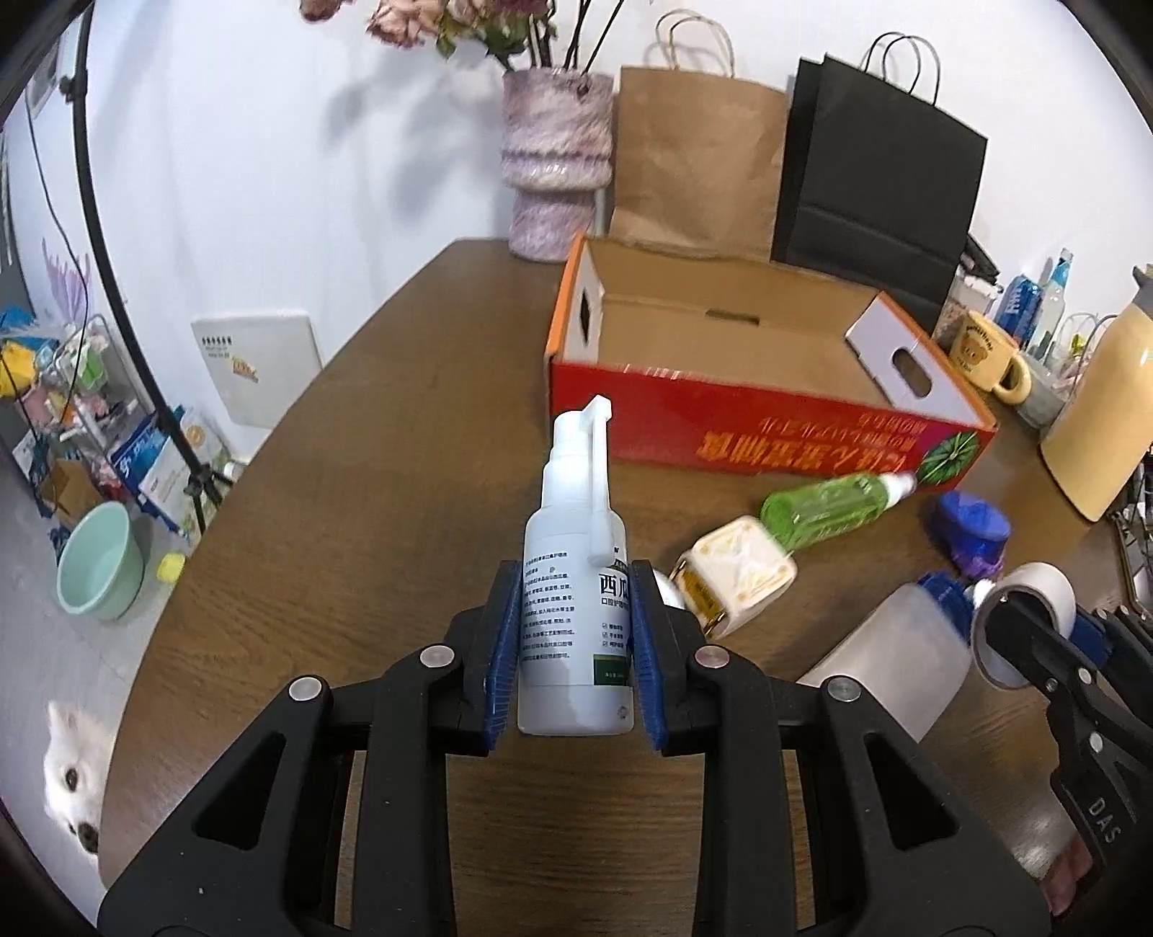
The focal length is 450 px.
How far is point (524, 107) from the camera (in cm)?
35.7
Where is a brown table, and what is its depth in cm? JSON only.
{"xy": [404, 462], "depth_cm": 25.8}
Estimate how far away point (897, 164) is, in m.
0.322
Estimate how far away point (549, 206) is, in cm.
44.8
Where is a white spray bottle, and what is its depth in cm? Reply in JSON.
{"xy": [573, 577], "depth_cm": 10.2}
